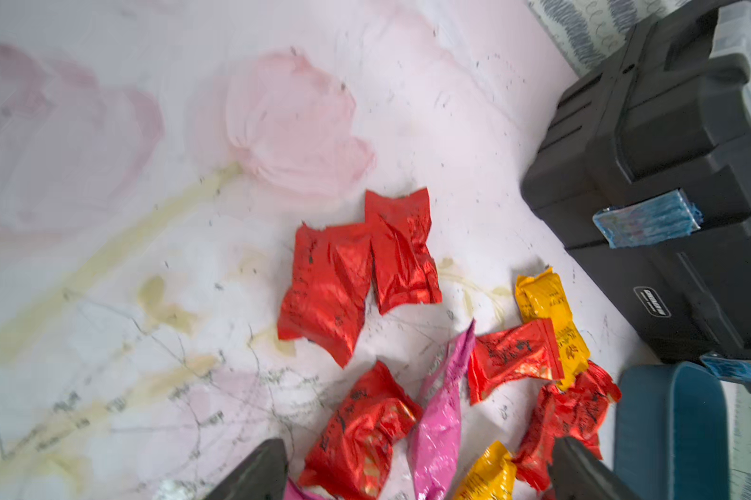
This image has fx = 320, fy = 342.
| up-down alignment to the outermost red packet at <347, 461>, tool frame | down 0.100m |
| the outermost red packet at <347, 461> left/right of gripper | left |
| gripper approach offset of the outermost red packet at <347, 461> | 0.067m |
